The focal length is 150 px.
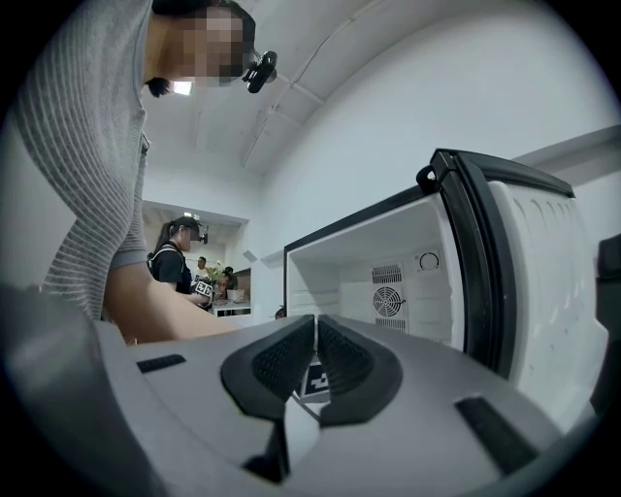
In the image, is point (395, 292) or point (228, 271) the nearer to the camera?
point (395, 292)

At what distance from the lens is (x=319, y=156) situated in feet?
4.112

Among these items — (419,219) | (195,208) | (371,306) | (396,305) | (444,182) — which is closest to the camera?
(444,182)

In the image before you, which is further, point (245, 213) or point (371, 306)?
point (245, 213)

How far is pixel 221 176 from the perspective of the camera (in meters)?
1.920

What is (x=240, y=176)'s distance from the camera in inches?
83.69

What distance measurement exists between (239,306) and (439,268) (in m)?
2.608

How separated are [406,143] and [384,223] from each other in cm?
78.7

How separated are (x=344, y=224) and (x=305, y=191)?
118.5cm

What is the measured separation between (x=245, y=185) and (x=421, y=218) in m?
2.508

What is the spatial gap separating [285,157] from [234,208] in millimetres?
1032

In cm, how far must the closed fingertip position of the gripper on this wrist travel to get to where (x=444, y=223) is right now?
17.5

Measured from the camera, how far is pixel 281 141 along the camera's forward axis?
1831mm

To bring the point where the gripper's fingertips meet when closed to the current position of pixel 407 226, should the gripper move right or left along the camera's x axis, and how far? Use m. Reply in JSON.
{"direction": "right", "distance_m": 0.162}

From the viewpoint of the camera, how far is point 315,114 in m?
1.424

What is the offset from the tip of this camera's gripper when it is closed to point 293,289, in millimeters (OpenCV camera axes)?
(-54, 78, 295)

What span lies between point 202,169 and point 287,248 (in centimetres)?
232.4

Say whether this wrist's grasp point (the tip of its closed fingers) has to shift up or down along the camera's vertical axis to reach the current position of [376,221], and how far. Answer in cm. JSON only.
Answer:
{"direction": "up", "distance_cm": 8.6}

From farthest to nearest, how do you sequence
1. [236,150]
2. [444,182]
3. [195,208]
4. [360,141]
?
[236,150] → [195,208] → [360,141] → [444,182]

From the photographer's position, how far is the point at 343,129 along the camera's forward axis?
3.446ft

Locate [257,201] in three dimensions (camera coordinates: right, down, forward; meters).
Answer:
(-0.930, -0.674, 2.245)

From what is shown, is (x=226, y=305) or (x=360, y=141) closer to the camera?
(x=360, y=141)

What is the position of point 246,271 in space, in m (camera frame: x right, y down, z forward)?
(-1.280, 0.530, 2.594)

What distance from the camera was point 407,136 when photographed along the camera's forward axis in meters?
0.646

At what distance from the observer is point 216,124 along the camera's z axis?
1.488 meters

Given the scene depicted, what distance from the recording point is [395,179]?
703mm

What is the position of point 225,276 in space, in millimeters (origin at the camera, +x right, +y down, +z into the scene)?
(-1608, 595, 2376)
